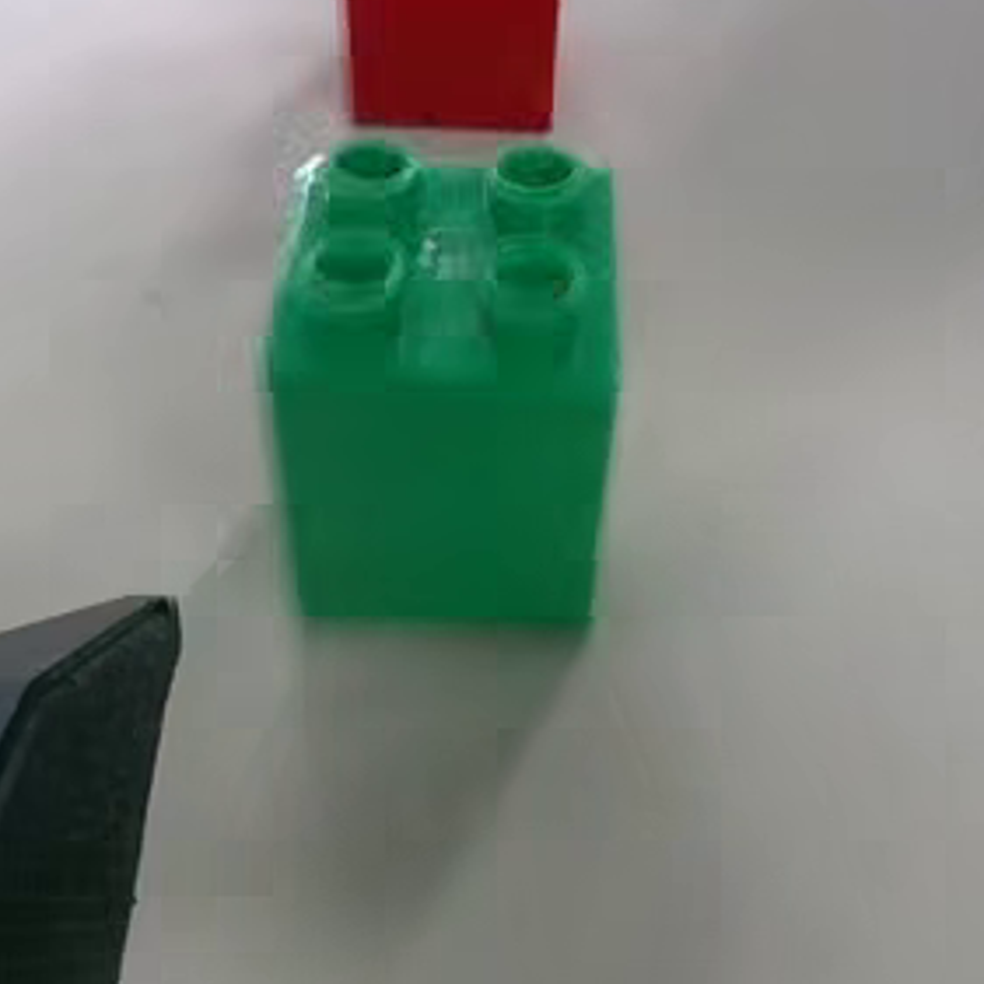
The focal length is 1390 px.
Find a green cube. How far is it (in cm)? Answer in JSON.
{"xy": [446, 323], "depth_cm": 13.5}
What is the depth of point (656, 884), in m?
0.133
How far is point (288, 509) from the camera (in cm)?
14.3
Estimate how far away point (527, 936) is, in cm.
13.0
